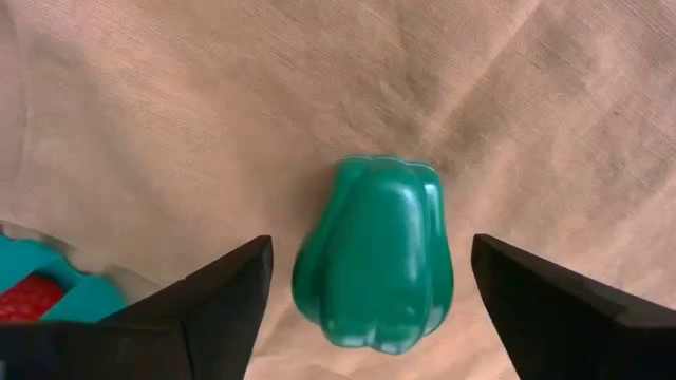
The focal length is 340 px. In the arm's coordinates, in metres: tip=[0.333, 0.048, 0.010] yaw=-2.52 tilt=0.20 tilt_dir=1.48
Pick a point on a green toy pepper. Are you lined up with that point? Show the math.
Green toy pepper: pixel (372, 269)
Going straight down, the gripper lands at: (376, 248)
Gap right in the image ~ 0.000 m
Gap up in the image ~ 0.011 m (as if seen from straight overhead; perspective puts the point's pixel below the landing spot)
Image right, in the arm's axes = (cos(yaw), sin(yaw)) = (cos(-2.52), sin(-2.52)) = (-0.813, -0.582)
Image up, in the arm's axes = (-sin(yaw), cos(yaw)) = (0.582, -0.813)
Move = gap right * image right + gap up * image up = 0.000 * (-0.813, -0.582) + 0.011 * (0.582, -0.813) = (0.006, -0.009) m
New position = tip + move = (0.333, 0.048) + (0.006, -0.009) = (0.339, 0.039) m
Distance to move = sqrt(0.006**2 + (-0.009)**2) = 0.011 m
Lined up (within 0.02 m)? 0.011 < 0.02, so yes
